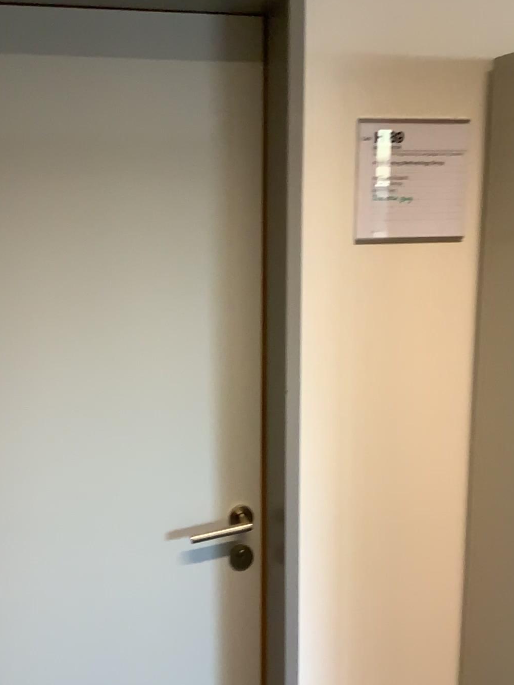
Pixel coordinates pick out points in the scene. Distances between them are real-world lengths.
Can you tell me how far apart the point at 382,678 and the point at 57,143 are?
1.23 m

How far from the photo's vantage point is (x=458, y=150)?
153 centimetres

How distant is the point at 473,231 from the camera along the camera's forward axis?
1.53 meters

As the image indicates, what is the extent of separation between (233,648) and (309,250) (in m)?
0.85

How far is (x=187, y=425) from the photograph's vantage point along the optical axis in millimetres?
1616

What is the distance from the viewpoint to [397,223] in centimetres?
152

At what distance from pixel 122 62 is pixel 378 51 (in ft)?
1.50

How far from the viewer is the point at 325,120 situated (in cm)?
145

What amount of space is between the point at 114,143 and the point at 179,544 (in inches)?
31.5

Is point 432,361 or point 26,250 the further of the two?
point 432,361

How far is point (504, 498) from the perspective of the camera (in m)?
1.50

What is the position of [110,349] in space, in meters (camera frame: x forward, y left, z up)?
(1.55, 0.28, -0.01)

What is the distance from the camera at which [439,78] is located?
1.50 meters

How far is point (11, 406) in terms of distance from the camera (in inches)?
59.5

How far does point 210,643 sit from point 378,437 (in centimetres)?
57

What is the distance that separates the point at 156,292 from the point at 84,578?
1.93 ft

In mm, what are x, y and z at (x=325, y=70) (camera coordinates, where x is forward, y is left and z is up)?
(1434, -118, 474)

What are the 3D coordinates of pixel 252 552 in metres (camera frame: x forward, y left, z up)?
(1.69, 0.01, -0.43)

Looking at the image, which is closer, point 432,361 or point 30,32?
point 30,32

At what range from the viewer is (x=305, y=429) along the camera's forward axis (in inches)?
60.9
